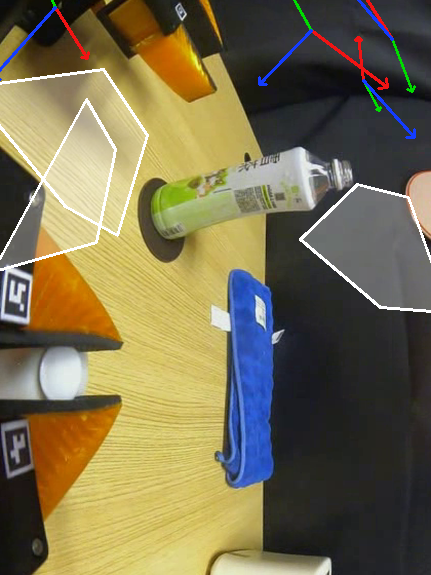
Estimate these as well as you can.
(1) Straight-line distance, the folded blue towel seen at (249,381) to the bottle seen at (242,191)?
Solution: Around 0.309 meters.
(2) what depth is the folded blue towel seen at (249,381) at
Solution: Around 0.482 meters.
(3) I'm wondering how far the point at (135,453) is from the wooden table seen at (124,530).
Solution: Around 0.072 meters.
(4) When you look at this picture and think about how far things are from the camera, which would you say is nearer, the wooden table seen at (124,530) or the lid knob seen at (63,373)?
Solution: The lid knob.
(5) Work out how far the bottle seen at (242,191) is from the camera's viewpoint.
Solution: Around 0.275 meters.
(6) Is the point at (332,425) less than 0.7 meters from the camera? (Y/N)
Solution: Y.
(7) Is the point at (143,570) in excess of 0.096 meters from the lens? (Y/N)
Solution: Y.
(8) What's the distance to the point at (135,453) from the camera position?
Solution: Around 0.259 meters.
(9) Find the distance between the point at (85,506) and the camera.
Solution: Around 0.186 meters.
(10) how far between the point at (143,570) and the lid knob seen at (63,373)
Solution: Around 0.246 meters.
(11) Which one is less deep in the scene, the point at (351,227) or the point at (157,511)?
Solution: The point at (157,511).
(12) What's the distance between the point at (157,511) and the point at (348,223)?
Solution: Around 0.667 meters.
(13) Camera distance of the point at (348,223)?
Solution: Around 0.659 meters.
